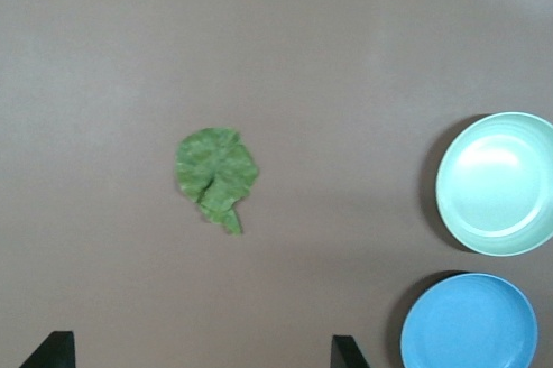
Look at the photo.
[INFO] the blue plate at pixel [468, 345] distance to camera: 631 mm
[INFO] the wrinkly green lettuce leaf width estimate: 104 mm
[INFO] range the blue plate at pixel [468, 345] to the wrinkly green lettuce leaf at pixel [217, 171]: 447 mm
